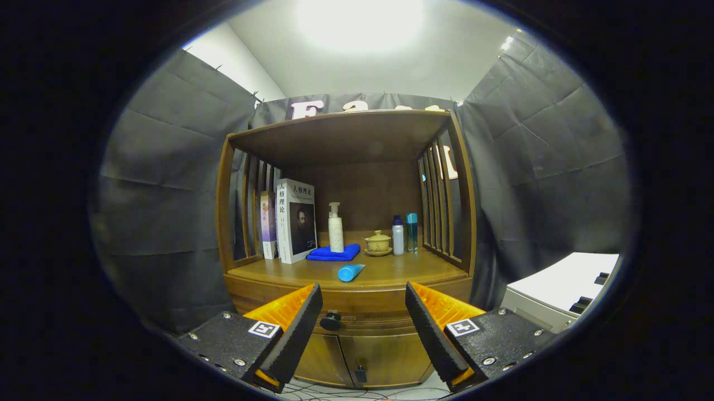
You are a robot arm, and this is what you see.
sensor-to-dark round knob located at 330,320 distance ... 0.25 m.
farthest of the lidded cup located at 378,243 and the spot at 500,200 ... The spot at 500,200.
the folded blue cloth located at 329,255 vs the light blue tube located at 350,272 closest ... The light blue tube.
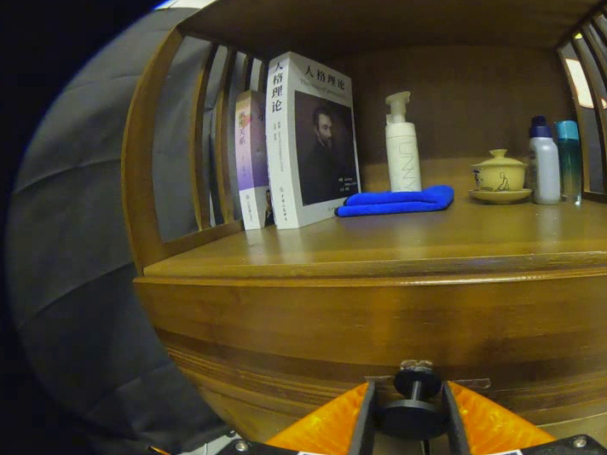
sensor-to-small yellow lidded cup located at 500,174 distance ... 0.28 m.
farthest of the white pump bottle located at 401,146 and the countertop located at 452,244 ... The white pump bottle.
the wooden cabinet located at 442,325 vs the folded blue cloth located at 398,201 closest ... The wooden cabinet.
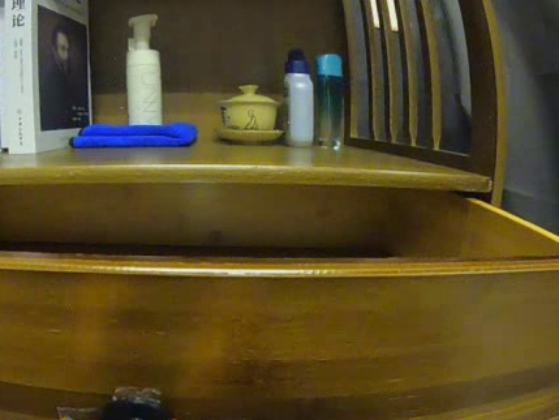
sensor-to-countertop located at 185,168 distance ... 0.29 m.
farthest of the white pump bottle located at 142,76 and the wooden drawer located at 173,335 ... The white pump bottle.
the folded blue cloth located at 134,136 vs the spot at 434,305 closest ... The spot at 434,305.
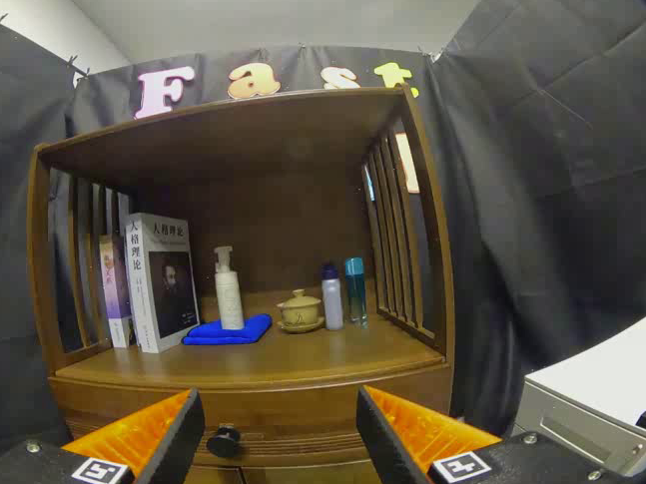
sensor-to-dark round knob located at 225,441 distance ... 0.28 m.
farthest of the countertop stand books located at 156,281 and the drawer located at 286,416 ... The countertop stand books.
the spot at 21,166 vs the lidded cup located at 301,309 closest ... The lidded cup located at 301,309.
